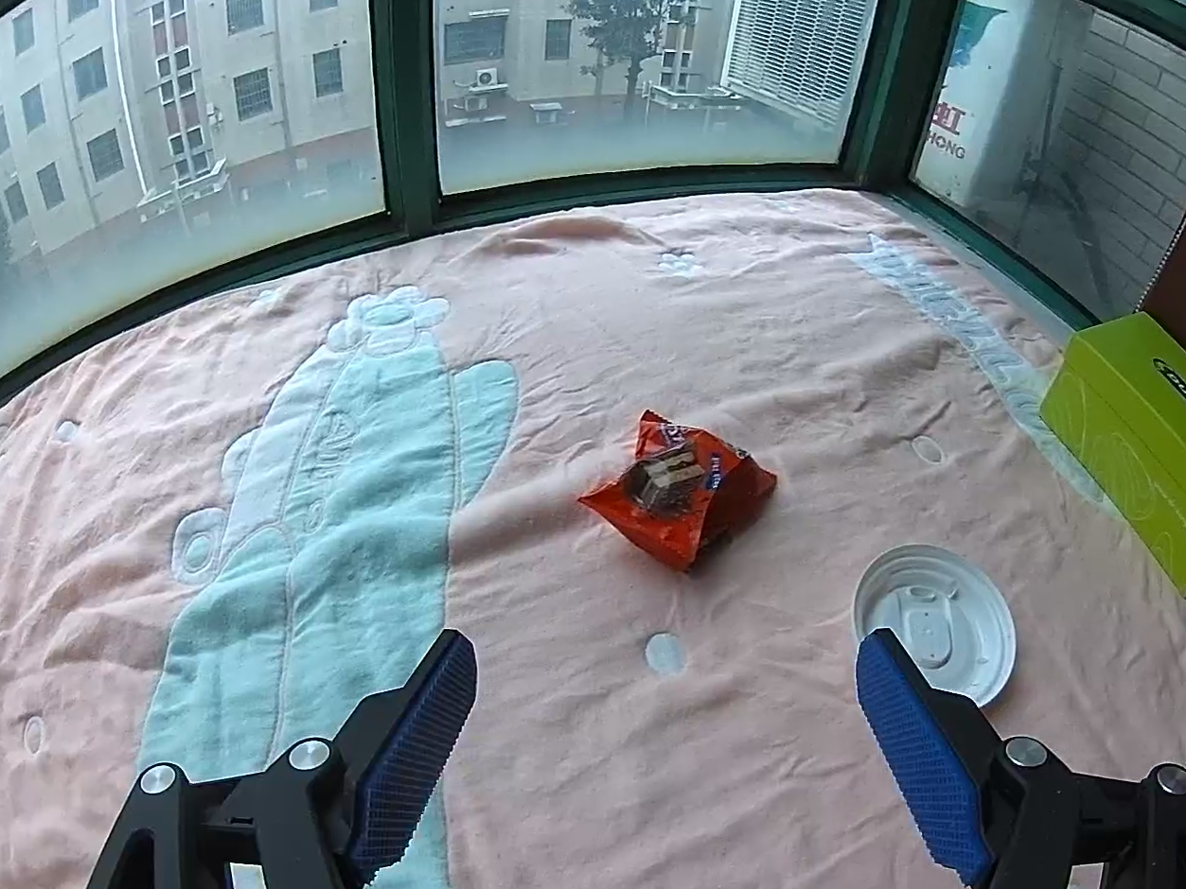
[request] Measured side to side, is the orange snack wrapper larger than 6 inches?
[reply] no
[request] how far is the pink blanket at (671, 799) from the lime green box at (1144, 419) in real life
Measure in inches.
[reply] The straight-line distance between the lime green box at (1144, 419) and the pink blanket at (671, 799) is 15.7 inches.
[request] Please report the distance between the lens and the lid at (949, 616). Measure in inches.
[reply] The range from the camera to the lid at (949, 616) is 11.0 inches.
